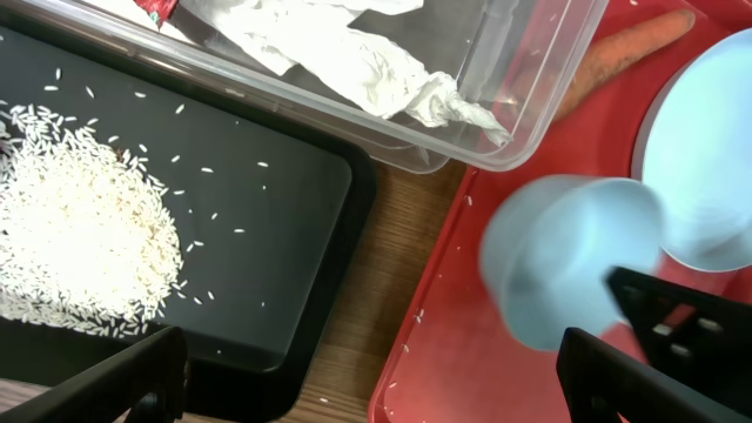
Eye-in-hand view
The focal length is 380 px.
Query: how far ahead along the gripper direction is the carrot
I need it in metres.
Result: 0.194 metres.
Query: how far ahead along the gripper direction is the red tray located at <463, 375>
I need it in metres.
Result: 0.146 metres.
Query: You're looking through the wrist camera. How would you move to aim straight at the carrot? I need it in metres.
Result: Right by 0.154 metres, then up by 0.058 metres.
Query: Which way and how far, horizontally and vertically, to line the fingers up with the red tray located at <463, 375>? I need it in metres.
Result: Right by 0.070 metres, then down by 0.179 metres.
